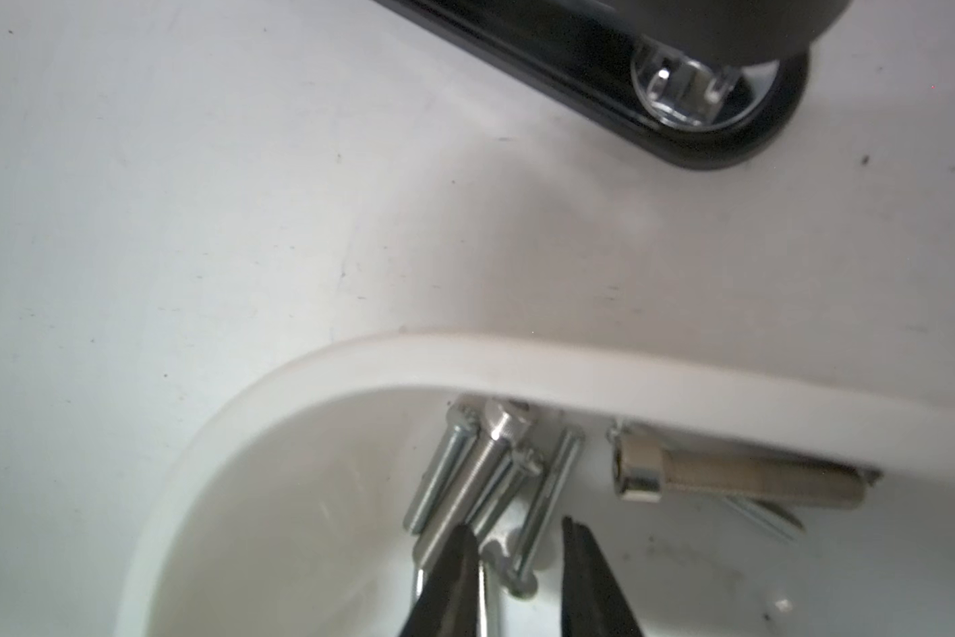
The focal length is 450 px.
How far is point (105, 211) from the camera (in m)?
0.15
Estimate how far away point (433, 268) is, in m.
0.12
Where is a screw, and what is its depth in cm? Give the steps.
Pixel: (463, 421)
Endpoints: (417, 533), (468, 408)
Size in pixels = sqrt((468 - 417)^2 + (533 - 408)^2) = 135 px
Actual size ≈ 3.4 cm
Distance from the camera = focal length * actual size / size in pixels = 450 * 3.4 / 135 = 11.3 cm
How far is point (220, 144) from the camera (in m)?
0.14
